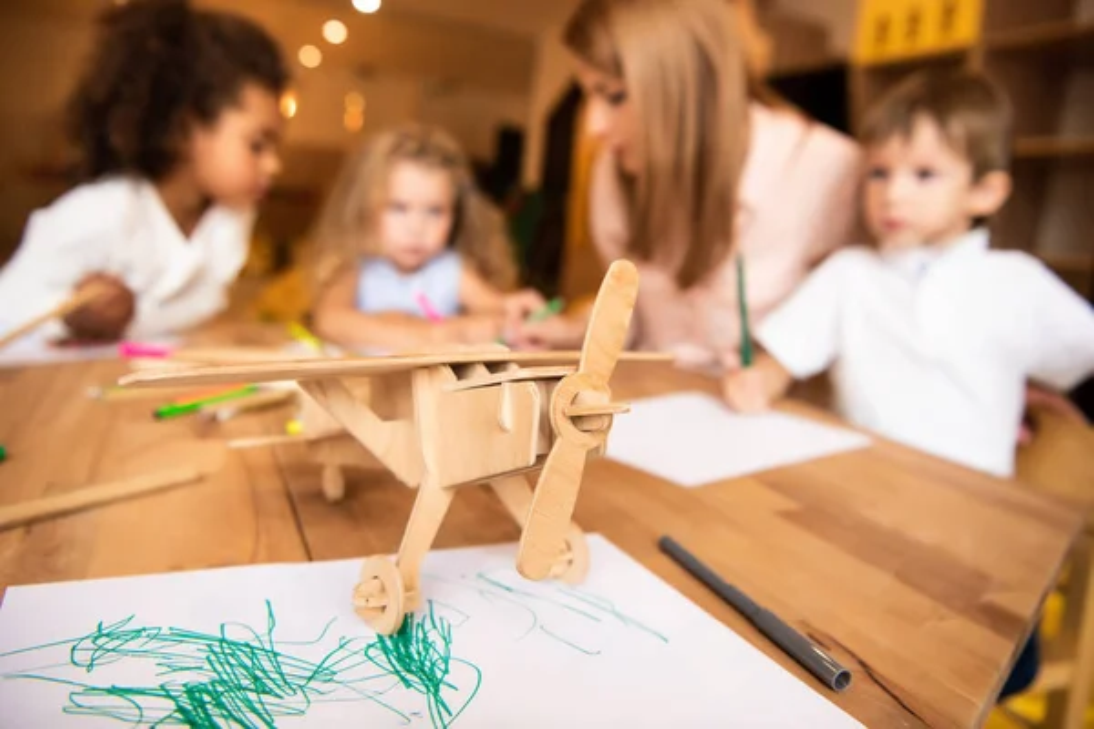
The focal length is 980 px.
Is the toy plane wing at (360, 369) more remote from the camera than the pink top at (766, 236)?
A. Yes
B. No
B.
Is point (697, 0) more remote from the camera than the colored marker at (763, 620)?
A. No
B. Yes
B.
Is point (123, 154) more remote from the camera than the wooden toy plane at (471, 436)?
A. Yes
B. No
A.
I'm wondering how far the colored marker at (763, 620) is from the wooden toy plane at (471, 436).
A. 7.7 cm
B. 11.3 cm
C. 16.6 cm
C.
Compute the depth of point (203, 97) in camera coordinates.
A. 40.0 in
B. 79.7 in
A.
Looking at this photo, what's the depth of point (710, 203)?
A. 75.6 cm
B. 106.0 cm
B.
